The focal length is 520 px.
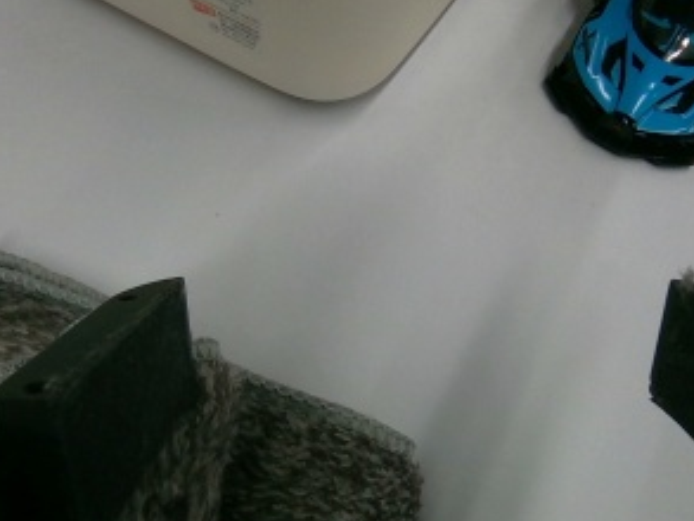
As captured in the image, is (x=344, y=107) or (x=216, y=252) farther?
(x=344, y=107)

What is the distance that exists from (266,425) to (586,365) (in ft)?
0.342

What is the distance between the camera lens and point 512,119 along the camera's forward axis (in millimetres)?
202

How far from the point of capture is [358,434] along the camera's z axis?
0.413ft

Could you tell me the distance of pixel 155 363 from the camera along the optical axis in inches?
3.28

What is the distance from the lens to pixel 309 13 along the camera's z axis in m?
0.152

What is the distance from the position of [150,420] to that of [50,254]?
0.116 meters

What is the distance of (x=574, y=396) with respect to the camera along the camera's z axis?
15.8cm

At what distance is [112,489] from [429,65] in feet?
0.628

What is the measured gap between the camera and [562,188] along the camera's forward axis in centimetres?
18.9

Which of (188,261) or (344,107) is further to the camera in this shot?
(344,107)

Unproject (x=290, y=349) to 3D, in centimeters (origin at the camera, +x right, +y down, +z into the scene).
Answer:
(-1.7, 2.8, 16.2)

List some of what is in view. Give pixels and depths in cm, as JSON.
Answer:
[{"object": "white plastic bin", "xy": [325, 27], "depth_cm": 15.9}, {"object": "grey knitted cloth", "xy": [287, 479], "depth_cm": 12.1}, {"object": "car", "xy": [662, 53], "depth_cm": 18.9}]

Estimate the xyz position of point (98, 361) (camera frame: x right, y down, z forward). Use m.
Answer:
(-0.032, 0.013, 0.069)

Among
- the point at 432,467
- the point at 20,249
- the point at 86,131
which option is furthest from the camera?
the point at 86,131

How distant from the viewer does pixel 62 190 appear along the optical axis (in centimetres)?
18.3

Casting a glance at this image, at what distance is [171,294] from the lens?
8.9cm

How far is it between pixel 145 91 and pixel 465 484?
0.180 metres
